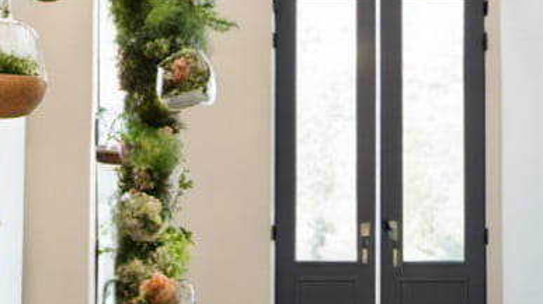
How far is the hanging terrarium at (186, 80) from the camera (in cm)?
715.0
